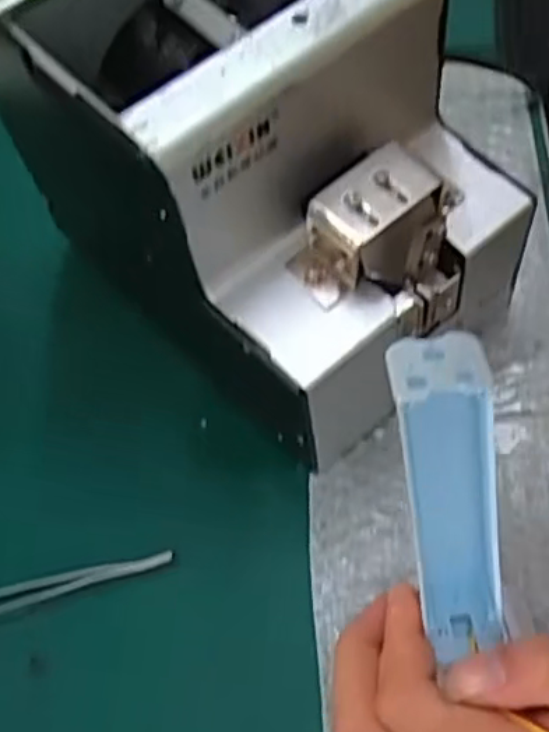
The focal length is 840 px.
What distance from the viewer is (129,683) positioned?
328 millimetres

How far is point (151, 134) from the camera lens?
0.267m

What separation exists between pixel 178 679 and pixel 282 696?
4.2 centimetres

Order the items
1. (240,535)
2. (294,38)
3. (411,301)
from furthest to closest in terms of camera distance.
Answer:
(240,535)
(411,301)
(294,38)

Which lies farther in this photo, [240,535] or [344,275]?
[240,535]

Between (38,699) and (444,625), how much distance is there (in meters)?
0.165

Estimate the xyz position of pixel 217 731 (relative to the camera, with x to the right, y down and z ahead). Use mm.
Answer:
(-22, 142, 317)

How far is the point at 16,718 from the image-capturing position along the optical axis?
325 millimetres

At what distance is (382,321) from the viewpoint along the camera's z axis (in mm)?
307

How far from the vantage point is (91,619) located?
34.0cm

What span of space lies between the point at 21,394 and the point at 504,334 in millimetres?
235

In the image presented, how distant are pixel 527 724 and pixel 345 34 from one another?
0.727 ft

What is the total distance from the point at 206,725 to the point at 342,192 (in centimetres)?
20.7

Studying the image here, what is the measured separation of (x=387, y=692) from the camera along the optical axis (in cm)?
23.5

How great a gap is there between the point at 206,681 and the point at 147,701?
23 mm

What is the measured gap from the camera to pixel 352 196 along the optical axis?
0.986ft

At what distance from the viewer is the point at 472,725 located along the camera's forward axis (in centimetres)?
22.5

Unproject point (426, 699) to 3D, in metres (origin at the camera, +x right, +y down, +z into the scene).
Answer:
(0.044, 0.096, 0.230)

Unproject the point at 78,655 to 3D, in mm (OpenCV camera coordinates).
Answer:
(-76, 115, 334)

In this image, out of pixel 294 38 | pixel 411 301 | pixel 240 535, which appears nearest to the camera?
pixel 294 38

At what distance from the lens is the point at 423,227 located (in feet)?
1.032

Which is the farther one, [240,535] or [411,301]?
[240,535]
